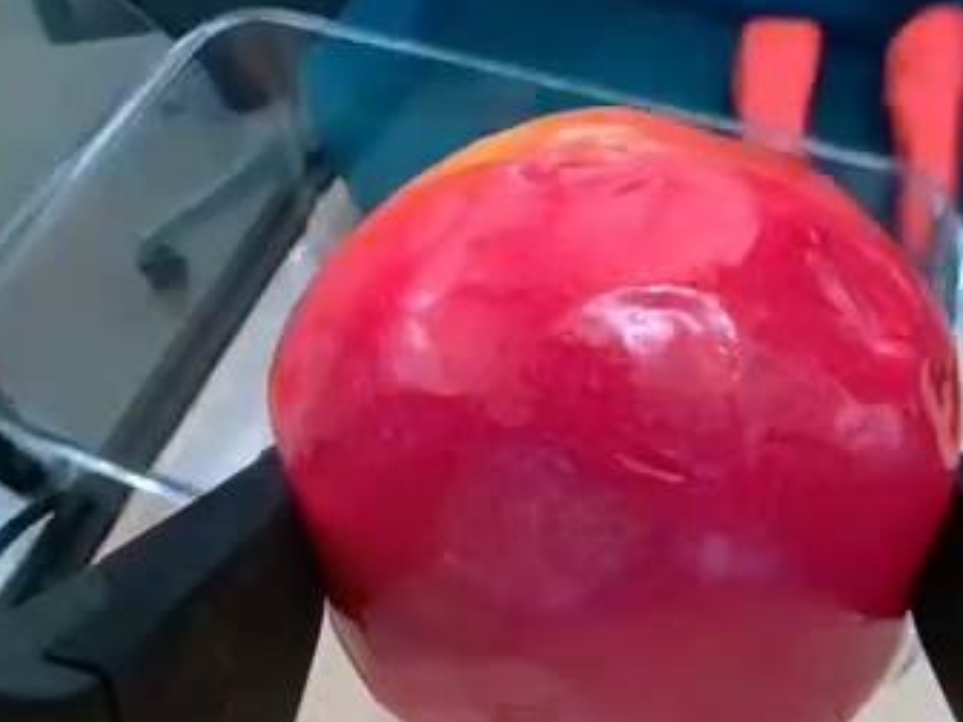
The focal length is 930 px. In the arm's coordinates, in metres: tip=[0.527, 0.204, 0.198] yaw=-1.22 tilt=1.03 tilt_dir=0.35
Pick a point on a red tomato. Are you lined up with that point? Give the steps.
Red tomato: pixel (617, 439)
Going straight down, the gripper lands at: (617, 489)
Error right in the picture ≈ -0.003 m
Error up in the picture ≈ -0.011 m, ignoring height (the point only appears above the landing spot because of the viewpoint)
Picture right, in the arm's axes = (cos(yaw), sin(yaw)) = (cos(-1.22), sin(-1.22)) = (0.344, -0.939)
Picture up, in the arm's axes = (-sin(yaw), cos(yaw)) = (0.939, 0.344)
Move = error right · picture right + error up · picture up = -0.003 · (0.344, -0.939) + (-0.011) · (0.939, 0.344) = (-0.011, -0.001) m
Goal = tip + move = (0.527, 0.204) + (-0.011, -0.001) = (0.516, 0.203) m
Length of the move = √((-0.011)² + (-0.001)²) = 0.011 m
Lined up (within 0.02 m)? 0.011 < 0.02, so yes
